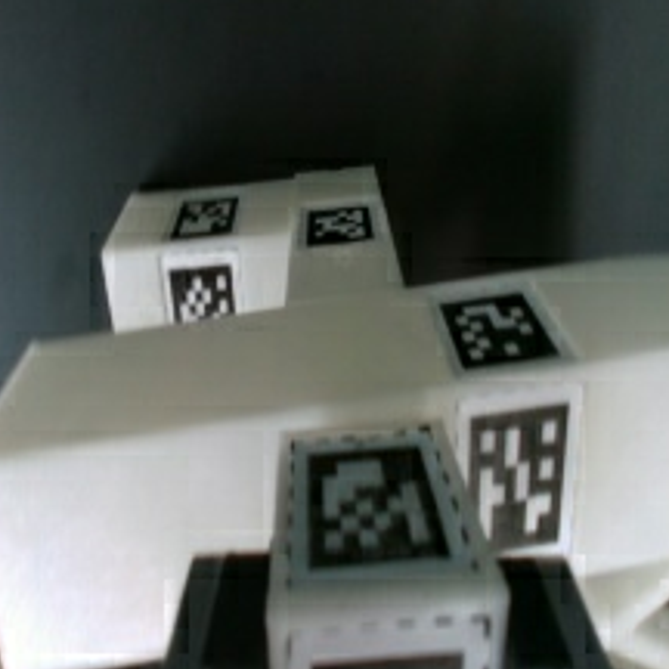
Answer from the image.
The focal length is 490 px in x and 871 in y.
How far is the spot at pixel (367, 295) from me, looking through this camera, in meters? About 0.121 m
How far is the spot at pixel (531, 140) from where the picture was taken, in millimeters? About 187 mm
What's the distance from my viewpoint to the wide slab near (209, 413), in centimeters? About 9.9 cm
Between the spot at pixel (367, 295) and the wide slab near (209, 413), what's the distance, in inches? About 1.7 in
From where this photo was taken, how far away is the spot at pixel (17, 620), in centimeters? About 10.4 cm
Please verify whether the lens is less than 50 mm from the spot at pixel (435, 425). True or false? False
